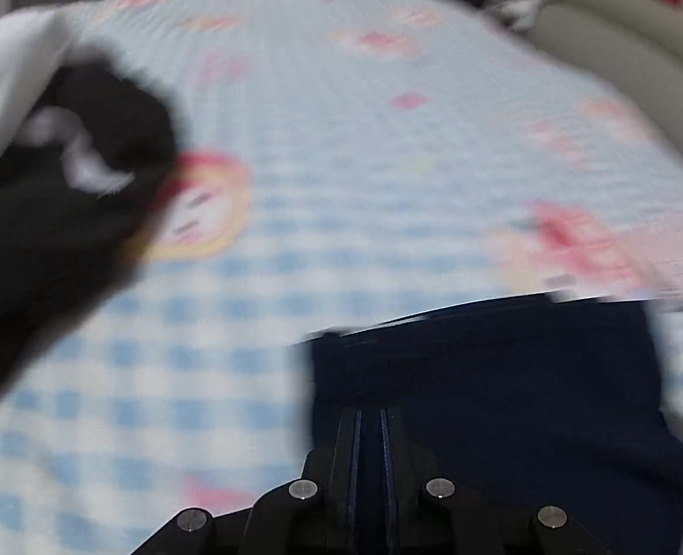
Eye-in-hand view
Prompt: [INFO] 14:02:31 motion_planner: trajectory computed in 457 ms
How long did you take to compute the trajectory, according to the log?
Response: The trajectory was computed in 457 ms.

Prompt: The checked blue bedsheet at (375, 169) or the navy blue garment at (493, 398): which one is farther away from the camera?
Response: checked blue bedsheet

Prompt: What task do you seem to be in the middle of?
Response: Probably folding or handling clothes

Prompt: What depth would a depth sensor at the camera report for the spot at (311, 372) (centimeters)? Number only.
Response: 14.5

Prompt: Depth of the spot at (178, 188) from the viewer (centimeters)? Number only.
Response: 20.3

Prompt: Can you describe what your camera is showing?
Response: A gripper is over a dark navy piece of fabric on a blue and white checked sheet with cartoon prints, with a blurry dark item with a white mark at the left.

Prompt: Distance between the navy blue garment at (493, 398) and the checked blue bedsheet at (375, 169) please
Use centimeters. Number only.
Response: 17.7

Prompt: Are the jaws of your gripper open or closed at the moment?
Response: Closed or nearly closed

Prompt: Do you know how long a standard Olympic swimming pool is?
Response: An Olympic swimming pool is 50 metres long.

